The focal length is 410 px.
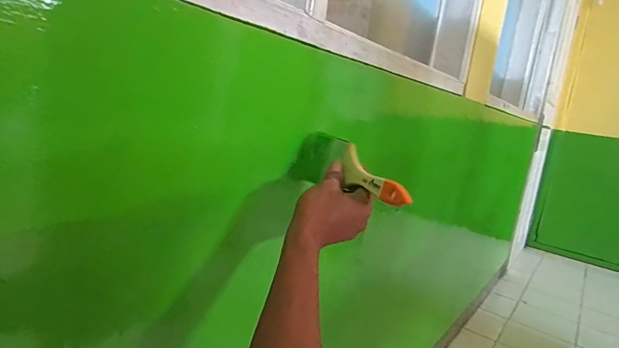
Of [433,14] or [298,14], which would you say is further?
[433,14]

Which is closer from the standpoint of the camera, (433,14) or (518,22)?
(433,14)

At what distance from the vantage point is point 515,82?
7.099 ft

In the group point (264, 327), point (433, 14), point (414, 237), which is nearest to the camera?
point (264, 327)

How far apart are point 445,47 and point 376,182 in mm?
932

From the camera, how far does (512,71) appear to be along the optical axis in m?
2.218

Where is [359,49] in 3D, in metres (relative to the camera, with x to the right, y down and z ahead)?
(0.088, -0.220, 0.725)

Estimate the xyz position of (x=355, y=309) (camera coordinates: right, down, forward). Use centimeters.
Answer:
(15.1, 44.5, 135.2)

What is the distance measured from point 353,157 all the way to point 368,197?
0.201 feet

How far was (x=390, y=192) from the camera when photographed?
18.71 inches

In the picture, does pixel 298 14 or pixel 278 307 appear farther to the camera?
pixel 298 14

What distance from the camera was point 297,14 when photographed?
1.838 ft

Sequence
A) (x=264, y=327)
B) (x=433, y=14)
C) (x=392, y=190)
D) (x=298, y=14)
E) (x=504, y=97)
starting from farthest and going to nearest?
(x=504, y=97), (x=433, y=14), (x=298, y=14), (x=392, y=190), (x=264, y=327)

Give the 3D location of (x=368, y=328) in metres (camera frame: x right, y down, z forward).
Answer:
(0.196, 0.512, 1.359)

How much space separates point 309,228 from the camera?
1.503 feet

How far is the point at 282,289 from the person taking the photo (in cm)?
42.2

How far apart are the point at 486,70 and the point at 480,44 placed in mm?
98

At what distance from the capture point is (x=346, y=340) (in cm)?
131.1

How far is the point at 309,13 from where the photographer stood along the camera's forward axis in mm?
584

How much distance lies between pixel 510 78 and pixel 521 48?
6.90 inches

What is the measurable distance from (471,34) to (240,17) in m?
0.939

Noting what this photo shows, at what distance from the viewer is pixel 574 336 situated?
2.327 meters
